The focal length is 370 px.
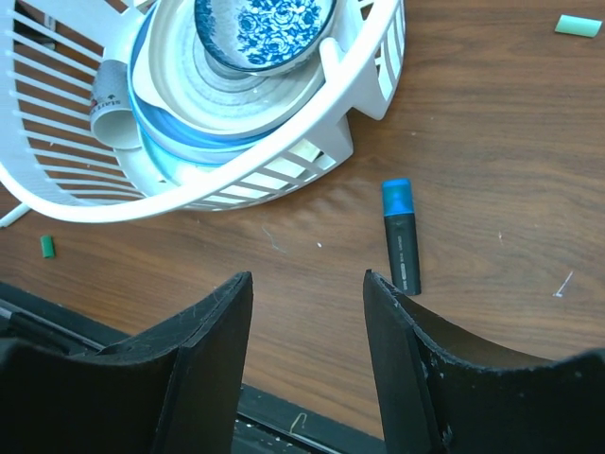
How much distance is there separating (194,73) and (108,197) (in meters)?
0.154

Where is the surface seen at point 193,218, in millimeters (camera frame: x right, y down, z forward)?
(-136, -17, 434)

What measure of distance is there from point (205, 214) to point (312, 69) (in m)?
0.204

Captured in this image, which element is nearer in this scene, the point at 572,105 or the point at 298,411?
the point at 572,105

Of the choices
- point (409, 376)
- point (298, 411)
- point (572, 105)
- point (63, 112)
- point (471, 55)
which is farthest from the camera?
point (63, 112)

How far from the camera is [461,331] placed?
0.087 m

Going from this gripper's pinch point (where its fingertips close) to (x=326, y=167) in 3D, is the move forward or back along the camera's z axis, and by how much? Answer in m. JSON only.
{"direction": "forward", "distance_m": 0.194}

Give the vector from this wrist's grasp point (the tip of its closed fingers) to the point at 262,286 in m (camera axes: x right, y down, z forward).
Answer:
(-0.049, 0.039, 0.246)

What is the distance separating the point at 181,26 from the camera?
36.6 cm

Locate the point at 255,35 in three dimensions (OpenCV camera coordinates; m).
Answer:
(-0.049, -0.176, 0.330)

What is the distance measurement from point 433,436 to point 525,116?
327 millimetres

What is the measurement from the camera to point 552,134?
30.9cm

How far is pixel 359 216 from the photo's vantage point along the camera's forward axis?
0.363 metres

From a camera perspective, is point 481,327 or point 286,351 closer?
point 481,327

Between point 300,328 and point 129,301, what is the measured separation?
0.230 meters

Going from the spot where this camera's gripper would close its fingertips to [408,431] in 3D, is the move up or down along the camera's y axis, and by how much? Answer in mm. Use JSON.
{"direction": "down", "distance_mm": 26}

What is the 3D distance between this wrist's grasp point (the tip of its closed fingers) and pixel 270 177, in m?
0.162

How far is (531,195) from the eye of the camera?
311mm

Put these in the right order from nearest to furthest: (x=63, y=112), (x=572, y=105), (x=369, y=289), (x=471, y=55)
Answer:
1. (x=369, y=289)
2. (x=572, y=105)
3. (x=471, y=55)
4. (x=63, y=112)

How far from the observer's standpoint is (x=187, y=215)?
43.7cm

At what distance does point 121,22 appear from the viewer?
0.459 metres

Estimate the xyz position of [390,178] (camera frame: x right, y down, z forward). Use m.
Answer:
(0.077, -0.052, 0.355)

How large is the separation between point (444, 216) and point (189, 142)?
0.244 metres

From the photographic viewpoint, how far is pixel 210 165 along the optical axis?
0.348m

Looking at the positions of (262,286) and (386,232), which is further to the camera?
(262,286)

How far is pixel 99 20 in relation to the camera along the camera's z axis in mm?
443

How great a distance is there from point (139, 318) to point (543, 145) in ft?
1.526
